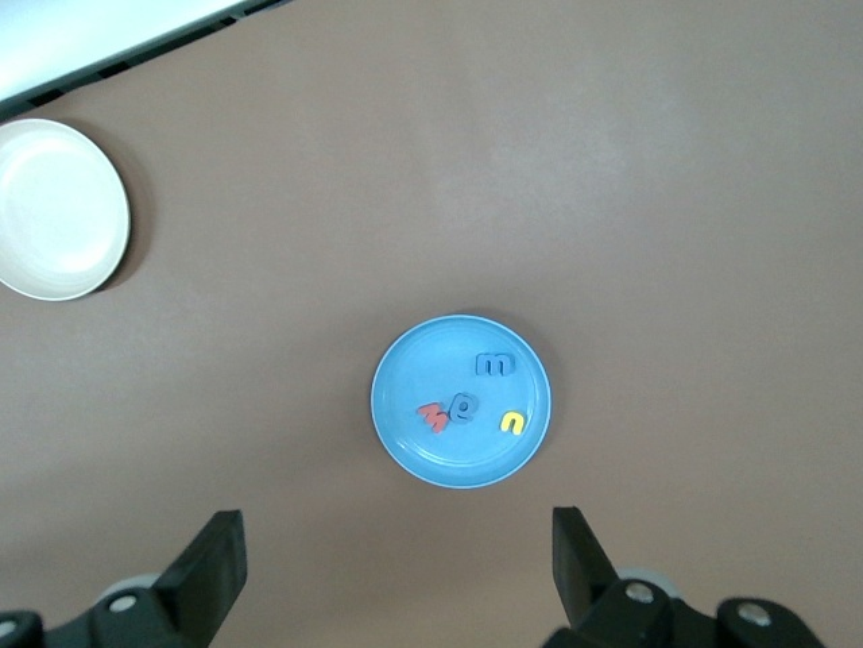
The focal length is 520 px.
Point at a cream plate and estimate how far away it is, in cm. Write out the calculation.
Pixel: (64, 205)
Edge pixels: (64, 126), (64, 299)
Size in the image = 299 - 126 = 173 px
Real size ≈ 19.2 cm
Distance = focal length × real size / size in the image = 520 × 19.2 / 173 = 57.7 cm
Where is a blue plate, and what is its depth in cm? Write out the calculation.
Pixel: (460, 388)
Edge pixels: (398, 339), (523, 464)
Size in the image = √((523 - 398)² + (464 - 339)²) = 177 px
Real size ≈ 19.7 cm
Distance = focal length × real size / size in the image = 520 × 19.7 / 177 = 57.9 cm
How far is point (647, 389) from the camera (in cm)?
58.1
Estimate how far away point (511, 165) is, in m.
0.556
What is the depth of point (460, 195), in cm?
56.5
